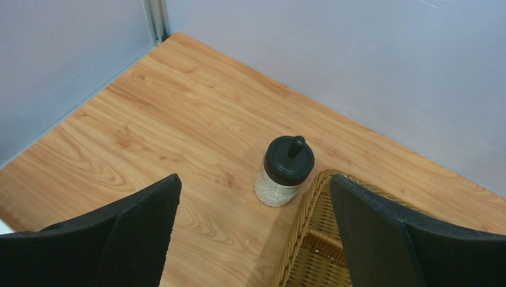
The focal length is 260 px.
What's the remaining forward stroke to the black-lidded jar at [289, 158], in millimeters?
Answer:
~112 millimeters
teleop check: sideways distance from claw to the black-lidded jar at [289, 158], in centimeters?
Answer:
3.8 centimeters to the right
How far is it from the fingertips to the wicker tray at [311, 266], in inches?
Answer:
~10.5 inches
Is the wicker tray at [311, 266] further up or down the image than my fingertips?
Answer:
down
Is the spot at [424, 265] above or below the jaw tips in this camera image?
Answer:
below
